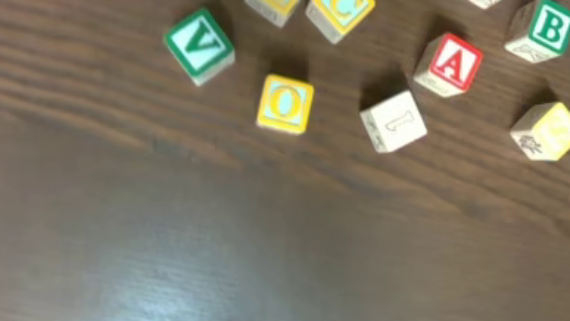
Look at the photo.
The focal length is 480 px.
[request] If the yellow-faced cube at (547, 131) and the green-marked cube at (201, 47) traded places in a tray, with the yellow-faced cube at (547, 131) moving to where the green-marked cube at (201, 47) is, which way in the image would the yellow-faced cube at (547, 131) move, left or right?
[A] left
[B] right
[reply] [A]
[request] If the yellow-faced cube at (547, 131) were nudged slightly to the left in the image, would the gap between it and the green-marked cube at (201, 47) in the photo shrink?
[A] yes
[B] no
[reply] [A]
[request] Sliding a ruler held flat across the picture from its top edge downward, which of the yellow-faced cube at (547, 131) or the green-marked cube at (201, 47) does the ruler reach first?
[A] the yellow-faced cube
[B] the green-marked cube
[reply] [B]
